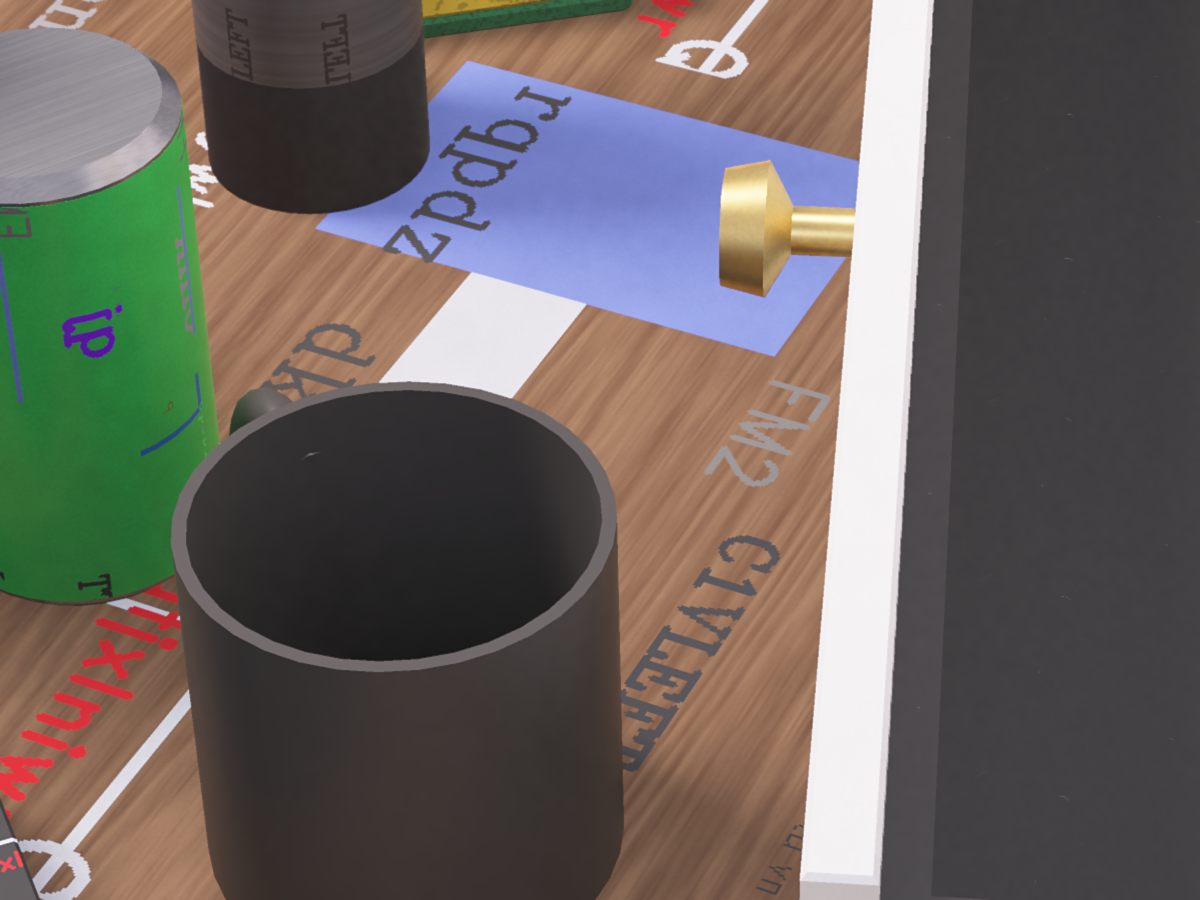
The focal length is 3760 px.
Please tell me whether the mug at 396,576 or point 774,158 is farther from the camera.
(a) point 774,158
(b) the mug at 396,576
(a)
Please tell me whether point 130,527 or point 776,9 is farther from the camera.
(a) point 776,9
(b) point 130,527
(a)
In this picture, how far from the camera is point 1197,123?
(a) 84.7 cm
(b) 186.3 cm
(a)
Checking: how far is point 130,527 from the mug at 396,576?
(a) 7.1 cm
(b) 12.6 cm
(a)
Tell me the distance from the viewpoint to point 386,415.
(a) 79.8 cm
(b) 54.4 cm
(a)
Now find how far point 776,9 is from point 386,415.
(a) 46.7 cm
(b) 30.7 cm
(c) 71.1 cm
(d) 108.1 cm
(b)
Roughly how far is point 480,559 from point 166,809 in the actual scene?
(a) 8.8 cm
(b) 16.2 cm
(a)
Report the depth value at point 480,559.
(a) 82.1 cm
(b) 38.7 cm
(c) 18.3 cm
(a)
